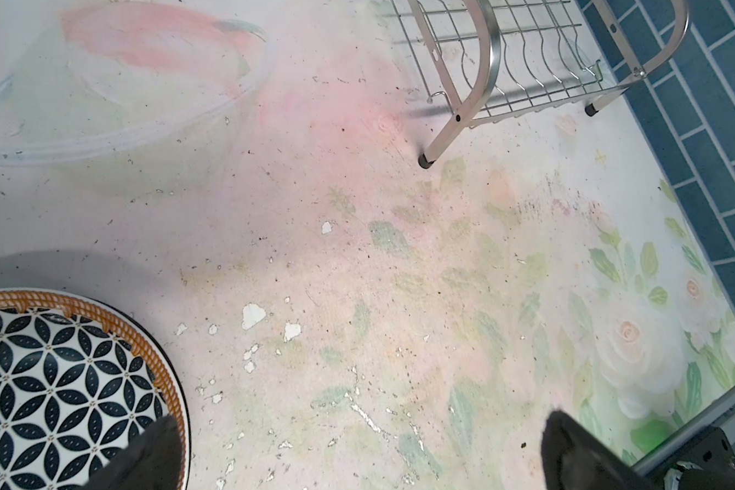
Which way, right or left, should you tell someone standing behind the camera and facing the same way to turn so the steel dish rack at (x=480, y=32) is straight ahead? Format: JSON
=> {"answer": "right"}
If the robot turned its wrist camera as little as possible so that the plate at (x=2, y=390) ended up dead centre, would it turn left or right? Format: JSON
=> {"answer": "left"}
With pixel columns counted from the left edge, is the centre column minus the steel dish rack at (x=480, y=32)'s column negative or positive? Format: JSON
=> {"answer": "negative"}
